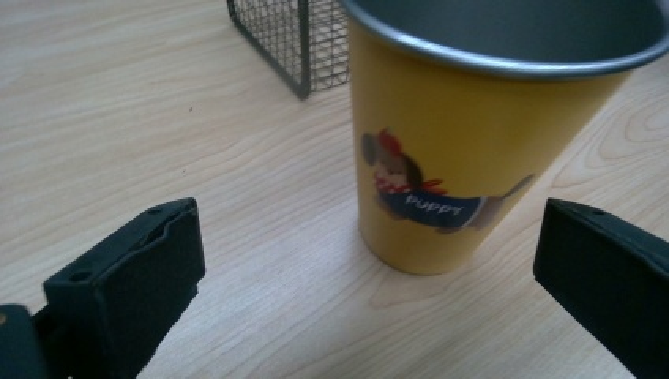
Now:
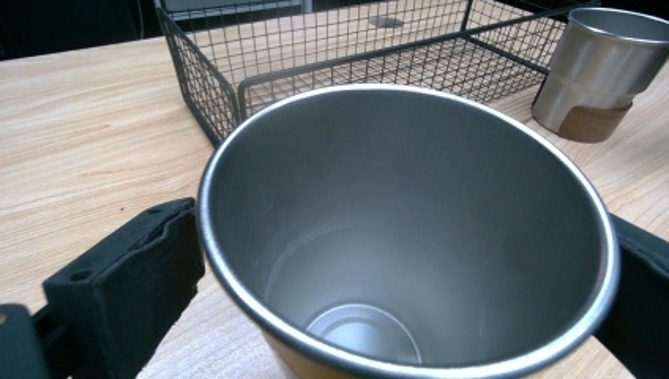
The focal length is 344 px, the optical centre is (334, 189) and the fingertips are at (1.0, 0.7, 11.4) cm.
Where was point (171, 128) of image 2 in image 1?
[222, 44]
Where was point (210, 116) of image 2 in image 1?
[258, 32]
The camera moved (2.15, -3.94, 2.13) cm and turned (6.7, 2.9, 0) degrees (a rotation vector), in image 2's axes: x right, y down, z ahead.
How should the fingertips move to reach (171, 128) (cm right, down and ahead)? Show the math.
Same point in image 1: (222, 44)
Lens distortion: small
With the camera's turn undone = (222, 44) rotated by (-6.7, -2.9, 0) degrees = (207, 87)
Parallax in y = 87 - 128 = -41 px
Pixels from centre = 87 - 189 = -102 px
Depth = (focal length × move down - pixels from centre × move ahead) / parallax = (344 × (-3.94) - (-102) × 2.13) / (-41) = (-1355.36 - (-217.26)) / (-41) = -1138.1 / (-41) = 27.8 cm
Right of the camera = (x - centre x) × depth / focal length = (171 - 334) × 27.8 / 344 = -13.2 cm
Down from the camera = (y - centre y) × depth / focal length = (128 - 189) × 27.8 / 344 = -4.9 cm
From the fingertips = (right, down, depth) - fingertips = (-13.2, -4.9, 27.8) - (1.0, 0.7, 11.4) = (-14.2, -5.6, 16.4) cm
Between the fingers? no
